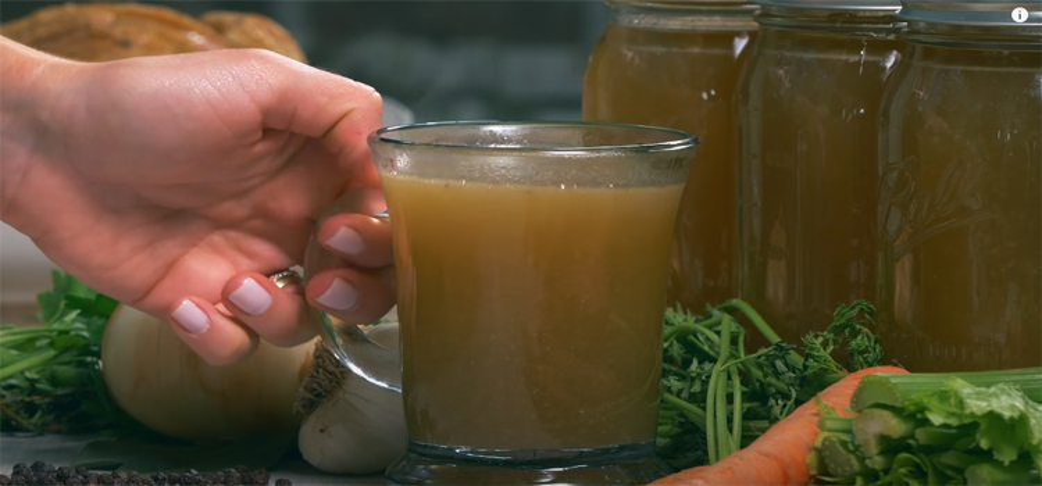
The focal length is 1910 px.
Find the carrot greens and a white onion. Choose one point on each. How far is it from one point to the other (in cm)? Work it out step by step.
Carrot greens: at (746, 381), depth ~ 54.1 cm
White onion: at (199, 383), depth ~ 58.5 cm
Offset in the image plane ~ 16.3 cm
Depth offset = 58.5 - 54.1 = 4.4 cm
Total distance = sqrt(offset in the image plane**2 + depth offset**2) = sqrt(16.3**2 + 4.4**2) = 16.9 cm
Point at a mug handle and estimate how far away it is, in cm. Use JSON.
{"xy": [353, 336], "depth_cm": 55.4}
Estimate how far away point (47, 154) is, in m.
0.579
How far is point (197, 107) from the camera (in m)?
0.555
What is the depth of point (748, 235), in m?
0.582
